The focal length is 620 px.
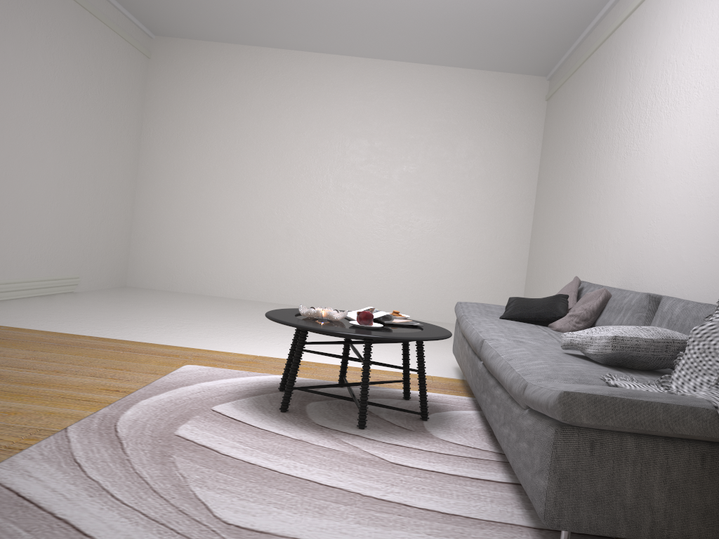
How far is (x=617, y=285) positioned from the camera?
15.0 ft

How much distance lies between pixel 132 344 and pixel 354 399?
6.40ft

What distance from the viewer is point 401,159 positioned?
7.87 metres

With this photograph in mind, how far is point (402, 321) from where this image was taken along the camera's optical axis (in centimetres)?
332

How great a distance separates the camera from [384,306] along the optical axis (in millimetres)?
7932

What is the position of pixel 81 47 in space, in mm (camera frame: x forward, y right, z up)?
(6309, -3077, 2261)

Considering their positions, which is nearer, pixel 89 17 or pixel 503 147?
pixel 89 17

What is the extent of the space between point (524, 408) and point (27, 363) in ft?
8.78

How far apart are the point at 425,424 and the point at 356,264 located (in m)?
5.05

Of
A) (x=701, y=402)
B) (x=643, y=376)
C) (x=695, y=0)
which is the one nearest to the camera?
(x=701, y=402)

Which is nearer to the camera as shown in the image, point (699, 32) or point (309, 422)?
point (309, 422)

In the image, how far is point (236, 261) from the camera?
7959 millimetres

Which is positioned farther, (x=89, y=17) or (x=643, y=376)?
(x=89, y=17)

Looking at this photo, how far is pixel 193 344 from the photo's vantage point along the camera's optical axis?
448cm

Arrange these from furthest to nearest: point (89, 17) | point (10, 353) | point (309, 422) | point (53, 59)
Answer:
point (89, 17), point (53, 59), point (10, 353), point (309, 422)

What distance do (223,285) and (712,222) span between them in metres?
6.05

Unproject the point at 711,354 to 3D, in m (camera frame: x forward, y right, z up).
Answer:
(2.07, 1.09, -0.28)

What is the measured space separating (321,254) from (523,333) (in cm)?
483

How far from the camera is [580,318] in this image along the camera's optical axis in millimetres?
3721

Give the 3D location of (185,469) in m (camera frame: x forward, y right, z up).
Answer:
(2.08, -0.66, -0.67)

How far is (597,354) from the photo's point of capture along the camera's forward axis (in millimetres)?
2466

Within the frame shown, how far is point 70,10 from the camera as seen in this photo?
605 cm

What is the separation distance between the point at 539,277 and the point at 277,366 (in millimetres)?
4016
